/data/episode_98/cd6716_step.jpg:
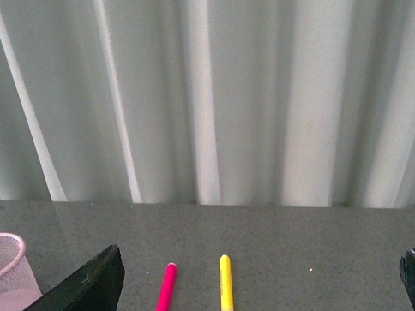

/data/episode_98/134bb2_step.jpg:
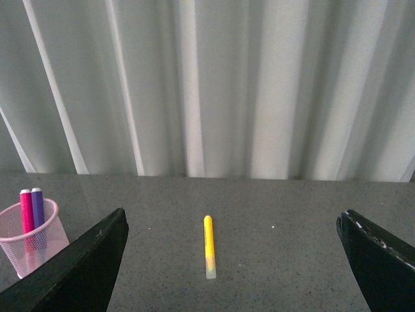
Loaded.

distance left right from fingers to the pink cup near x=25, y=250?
0.271 meters left.
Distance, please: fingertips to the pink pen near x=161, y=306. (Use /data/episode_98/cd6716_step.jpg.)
0.372 meters.
